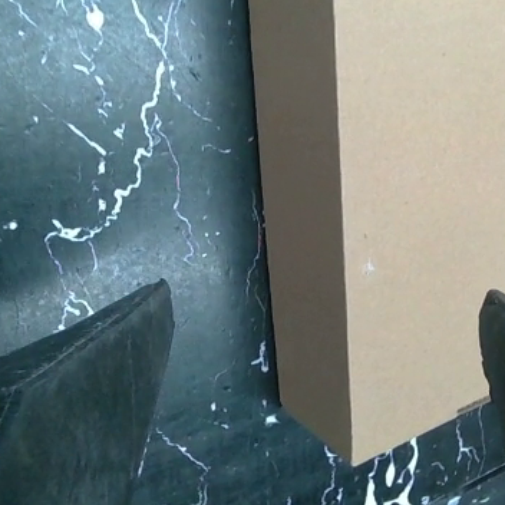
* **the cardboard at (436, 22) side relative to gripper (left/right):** right
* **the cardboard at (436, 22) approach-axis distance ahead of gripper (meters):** 0.12
